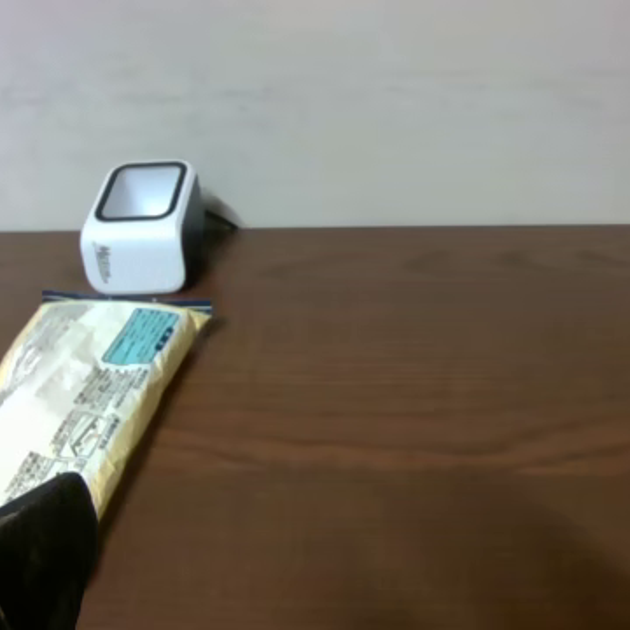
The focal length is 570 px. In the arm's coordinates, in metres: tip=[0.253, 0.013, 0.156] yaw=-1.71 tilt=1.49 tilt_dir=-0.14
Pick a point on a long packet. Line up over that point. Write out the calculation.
Long packet: at (60, 417)
Where the gripper would land: below the picture
Gap right in the picture ~ -0.183 m
Gap up in the picture ~ 0.185 m
Picture right, in the arm's axes = (cos(yaw), sin(yaw)) = (cos(-1.71), sin(-1.71)) = (-0.139, -0.990)
Picture up, in the arm's axes = (-sin(yaw), cos(yaw)) = (0.990, -0.139)
Move = gap right * picture right + gap up * picture up = -0.183 * (-0.139, -0.990) + 0.185 * (0.990, -0.139) = (0.209, 0.155) m
New position = tip + move = (0.253, 0.013) + (0.209, 0.155) = (0.462, 0.168) m
Distance to move = sqrt(0.209**2 + 0.155**2) = 0.260 m
Lined up before moving (within 0.02 m)? 0.260 >= 0.02, so no
